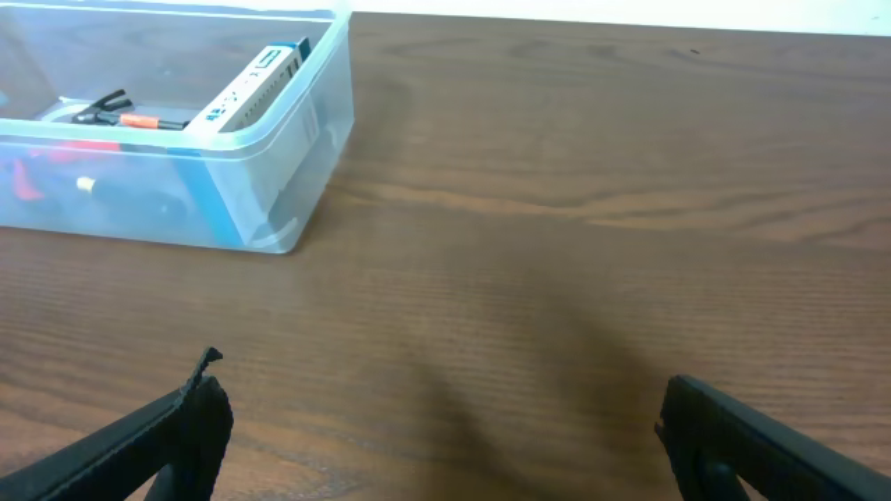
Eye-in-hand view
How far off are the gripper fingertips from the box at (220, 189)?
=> Distance is 20.7 cm.
